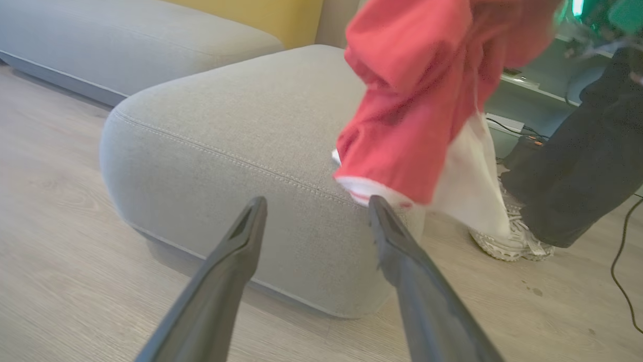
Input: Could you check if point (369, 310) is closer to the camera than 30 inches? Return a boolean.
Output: true
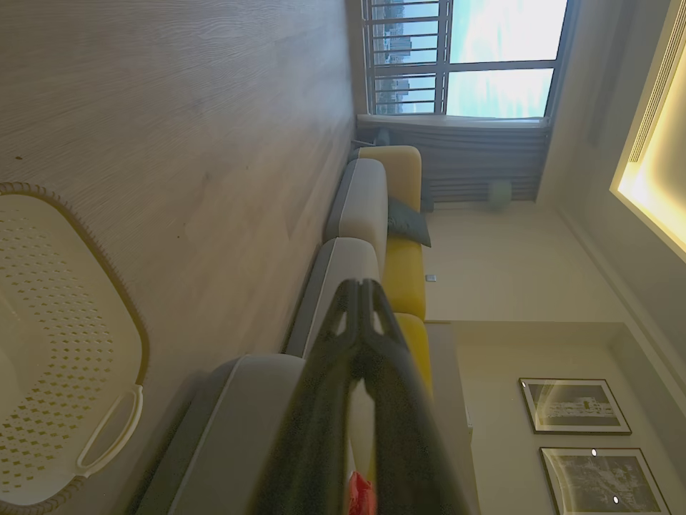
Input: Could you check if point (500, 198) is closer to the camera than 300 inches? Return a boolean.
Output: true
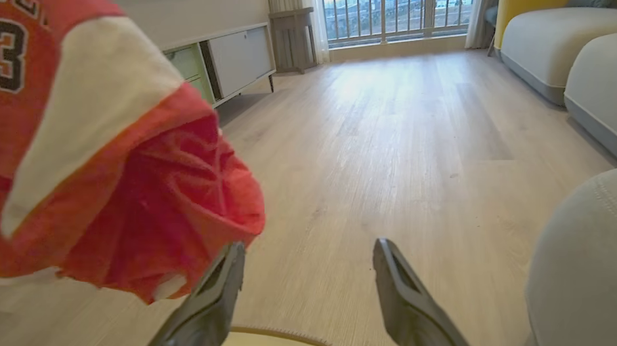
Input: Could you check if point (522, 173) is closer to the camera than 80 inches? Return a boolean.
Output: true
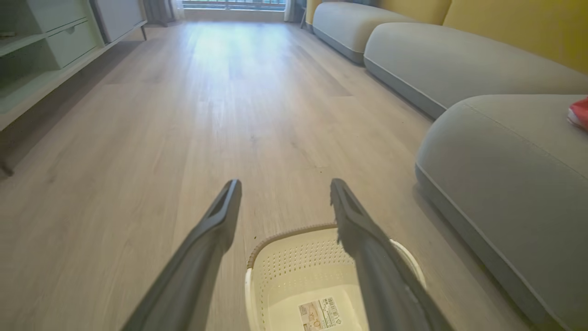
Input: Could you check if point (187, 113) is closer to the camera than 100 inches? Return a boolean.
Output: true
